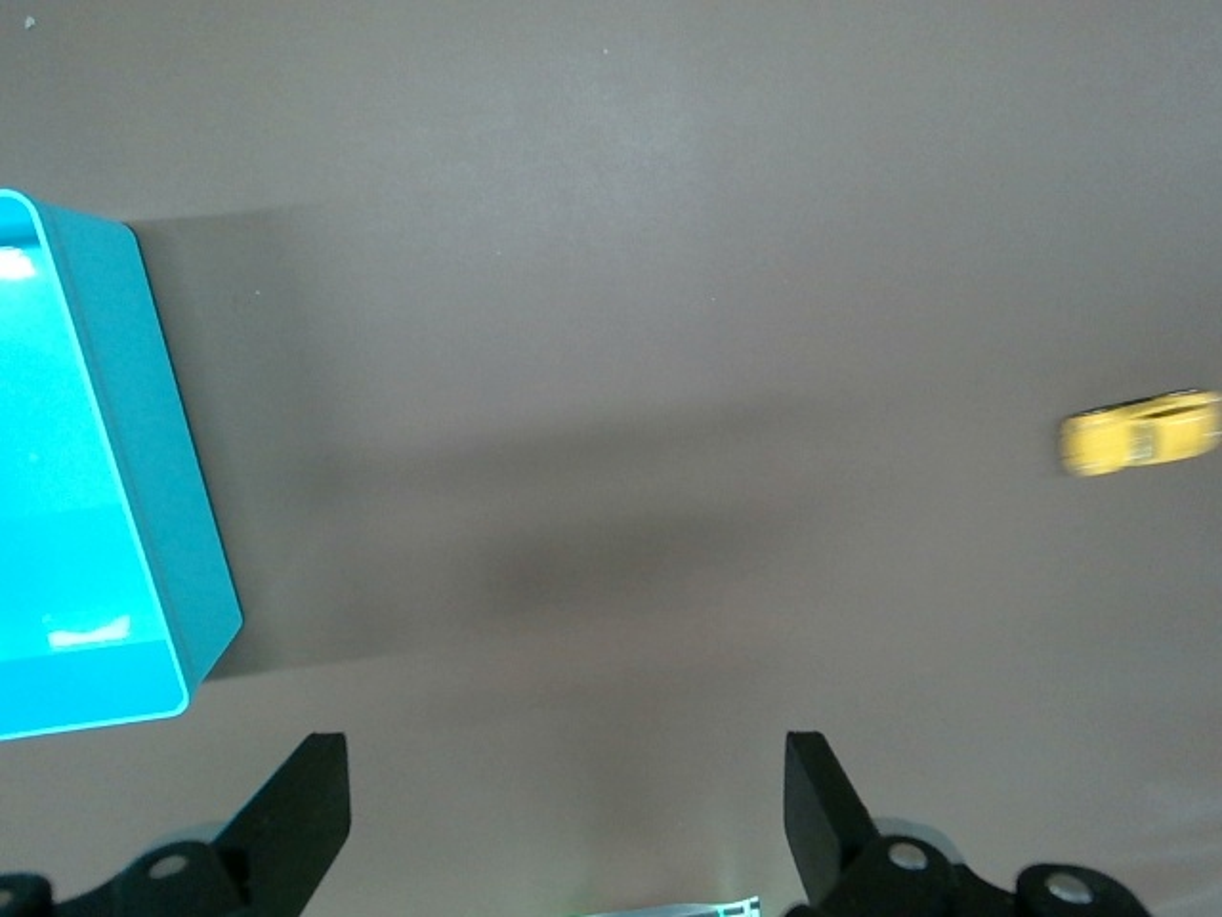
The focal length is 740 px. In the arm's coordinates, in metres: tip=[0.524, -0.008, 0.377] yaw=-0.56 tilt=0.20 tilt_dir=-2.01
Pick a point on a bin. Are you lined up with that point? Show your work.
Bin: at (182, 535)
Where the gripper would land: (589, 405)
Gap right in the picture ≈ -0.274 m
Gap up in the picture ≈ -0.071 m
Picture right, in the arm's axes = (cos(yaw), sin(yaw)) = (cos(-0.56), sin(-0.56)) = (0.847, -0.531)
Picture up, in the arm's axes = (-sin(yaw), cos(yaw)) = (0.531, 0.847)
Move = gap right × picture right + gap up × picture up = -0.274 × (0.847, -0.531) + (-0.071) × (0.531, 0.847) = (-0.270, 0.085) m
Target = tip + move = (0.524, -0.008) + (-0.270, 0.085) = (0.254, 0.077) m
Length of the move = √((-0.270)² + 0.085²) = 0.283 m
Lined up (within 0.02 m)? 0.283 ≥ 0.02, so no
